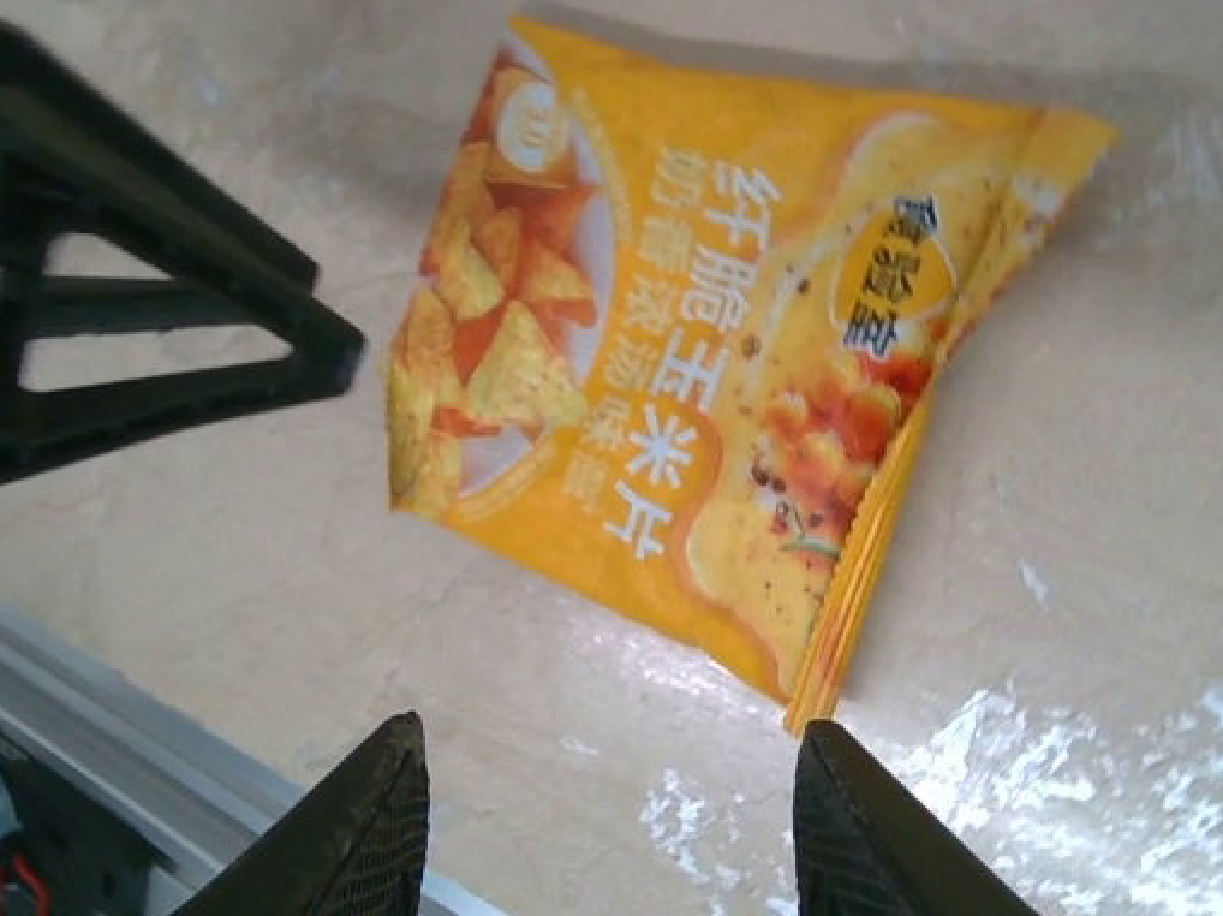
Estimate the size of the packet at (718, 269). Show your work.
Actual size: about 12.6 cm
Edge pixels: (565, 583), (809, 84)
Size in pixels = sqrt((809 - 565)^2 + (583 - 84)^2) = 555 px
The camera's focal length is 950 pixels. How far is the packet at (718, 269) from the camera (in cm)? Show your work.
Distance = focal length * actual size / size in pixels = 950 * 12.6 / 555 = 21.6 cm
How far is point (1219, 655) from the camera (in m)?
0.180
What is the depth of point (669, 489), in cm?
21.2
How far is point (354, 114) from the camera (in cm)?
27.5
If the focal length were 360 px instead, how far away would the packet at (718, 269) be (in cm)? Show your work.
Distance = focal length * actual size / size in pixels = 360 * 12.6 / 555 = 8.2 cm
